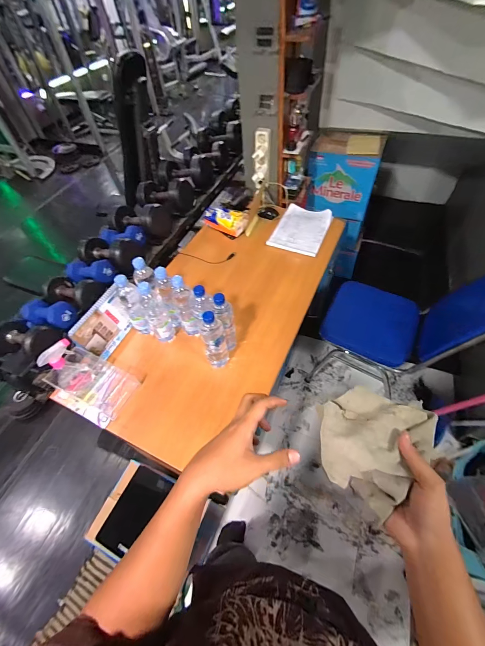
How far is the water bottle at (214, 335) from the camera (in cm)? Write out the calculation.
Endpoints: (206, 311), (221, 367)
Physical span ≈ 17.0 cm
Span in the image = sqrt((221 - 206)^2 + (367 - 311)^2) = 58 px
Focal length ≈ 290 px
Depth = focal length * physical span / span in the image = 290 * 17.0 / 58 = 85.0 cm
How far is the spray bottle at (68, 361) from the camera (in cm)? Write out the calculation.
Endpoints: (50, 346), (80, 389)
Physical span ≈ 15.3 cm
Span in the image = sqrt((80 - 50)^2 + (389 - 346)^2) = 52 px
Depth = focal length * physical span / span in the image = 290 * 15.3 / 52 = 85.3 cm
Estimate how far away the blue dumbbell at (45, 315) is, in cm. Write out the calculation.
Endpoints: (19, 310), (78, 317)
Physical span ≈ 20.5 cm
Span in the image = sqrt((78 - 19)^2 + (317 - 310)^2) = 59 px
Depth = focal length * physical span / span in the image = 290 * 20.5 / 59 = 100.8 cm
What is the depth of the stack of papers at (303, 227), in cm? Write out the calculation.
Endpoints: (265, 243), (331, 213)
Physical span ≈ 34.0 cm
Span in the image = sqrt((331 - 265)^2 + (243 - 213)^2) = 72 px
Depth = focal length * physical span / span in the image = 290 * 34.0 / 72 = 136.9 cm
